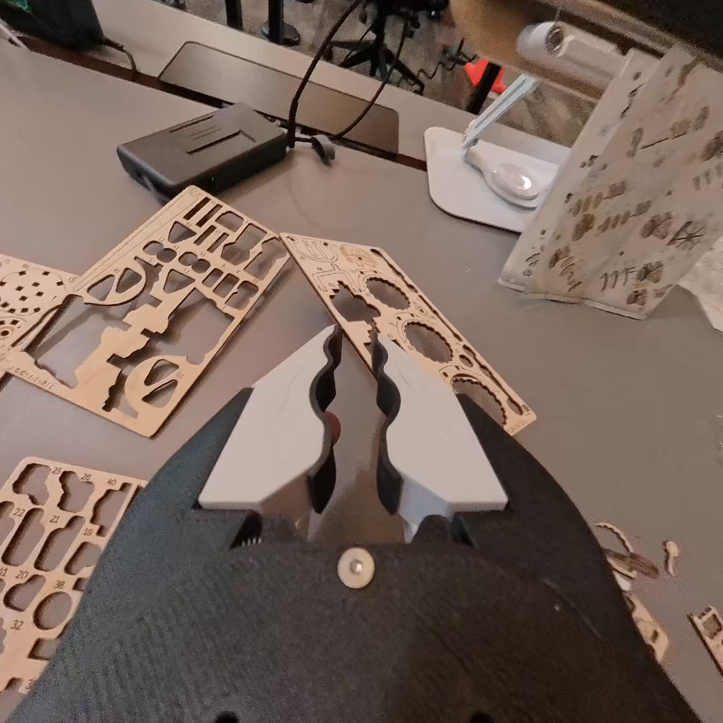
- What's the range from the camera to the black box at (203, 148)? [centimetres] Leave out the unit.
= 24.7
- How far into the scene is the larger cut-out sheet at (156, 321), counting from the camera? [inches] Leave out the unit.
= 7.3
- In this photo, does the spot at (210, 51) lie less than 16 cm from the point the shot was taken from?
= Nope
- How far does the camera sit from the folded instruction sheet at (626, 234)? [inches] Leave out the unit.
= 10.4
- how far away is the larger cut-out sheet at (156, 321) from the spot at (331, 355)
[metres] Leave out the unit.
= 0.135
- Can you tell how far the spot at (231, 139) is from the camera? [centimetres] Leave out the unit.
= 26.0
